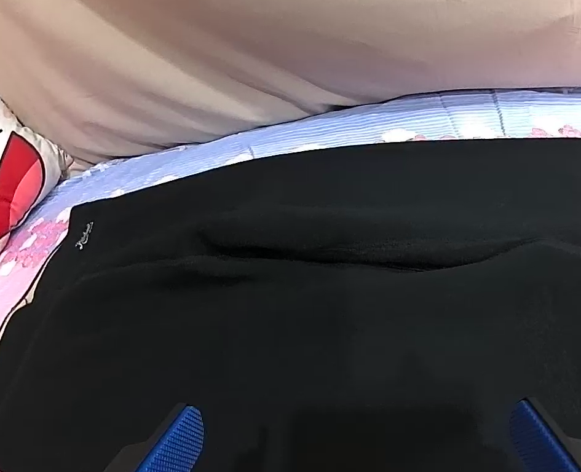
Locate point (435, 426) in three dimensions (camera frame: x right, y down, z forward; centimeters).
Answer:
(6.7, 8.9, 15.4)

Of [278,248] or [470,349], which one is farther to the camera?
[278,248]

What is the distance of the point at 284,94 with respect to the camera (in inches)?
18.29

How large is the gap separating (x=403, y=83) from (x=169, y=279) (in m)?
0.348

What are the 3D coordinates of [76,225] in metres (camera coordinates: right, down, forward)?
(-0.273, -0.023, 0.428)

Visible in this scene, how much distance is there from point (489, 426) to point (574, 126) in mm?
403

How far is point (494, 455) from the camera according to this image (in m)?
0.134

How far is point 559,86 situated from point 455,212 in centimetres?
32.7

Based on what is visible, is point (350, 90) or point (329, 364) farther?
point (350, 90)

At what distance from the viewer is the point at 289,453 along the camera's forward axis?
164 millimetres

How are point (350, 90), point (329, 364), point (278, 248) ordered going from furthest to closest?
point (350, 90)
point (278, 248)
point (329, 364)

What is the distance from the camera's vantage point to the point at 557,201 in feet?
0.837

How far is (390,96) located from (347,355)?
0.372 m

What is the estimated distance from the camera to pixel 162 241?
29.3cm

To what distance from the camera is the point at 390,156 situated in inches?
13.85

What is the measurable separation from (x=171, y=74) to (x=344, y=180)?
27.9 centimetres

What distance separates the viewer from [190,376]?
0.704 ft

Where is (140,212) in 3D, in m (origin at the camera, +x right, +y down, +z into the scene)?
(-0.166, -0.030, 0.397)

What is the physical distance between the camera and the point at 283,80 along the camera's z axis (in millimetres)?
440

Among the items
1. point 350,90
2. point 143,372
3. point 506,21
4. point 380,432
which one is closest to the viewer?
point 380,432

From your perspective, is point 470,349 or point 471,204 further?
point 471,204

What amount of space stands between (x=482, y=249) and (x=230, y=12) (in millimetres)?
338

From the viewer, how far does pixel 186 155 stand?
51.6 centimetres
